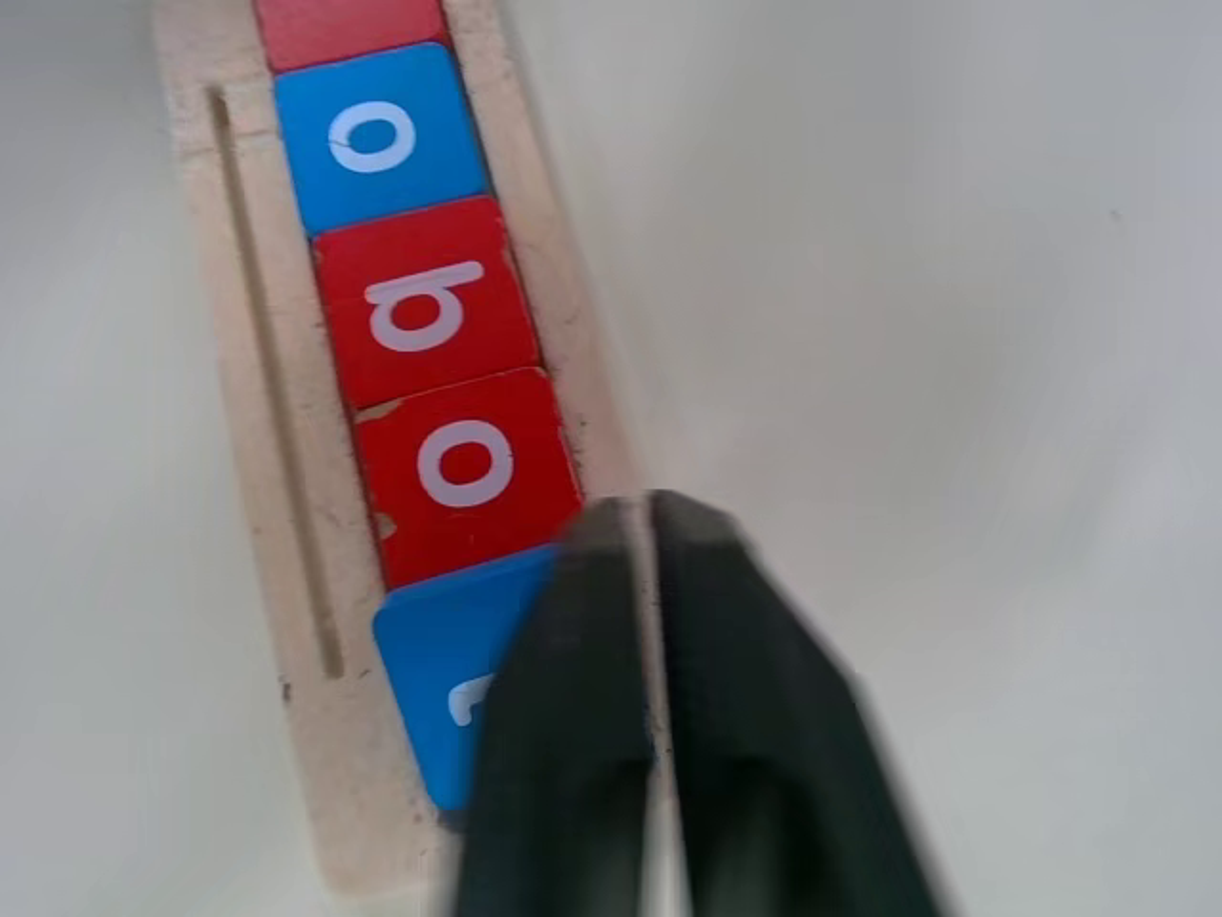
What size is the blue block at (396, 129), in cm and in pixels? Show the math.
True size: about 2.9 cm
Opposite edges: (288, 157), (468, 112)
Size in pixels = sqrt((468 - 288)^2 + (157 - 112)^2) = 186 px
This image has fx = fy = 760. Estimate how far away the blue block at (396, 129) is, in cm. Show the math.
Distance from the camera = focal length * true size / size in pixels = 760 * 2.9 / 186 = 11.8 cm
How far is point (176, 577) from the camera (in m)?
0.119
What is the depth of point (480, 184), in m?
0.117
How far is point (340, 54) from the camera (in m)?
0.123
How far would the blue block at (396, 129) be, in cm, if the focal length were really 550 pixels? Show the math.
Distance from the camera = focal length * true size / size in pixels = 550 * 2.9 / 186 = 8.6 cm
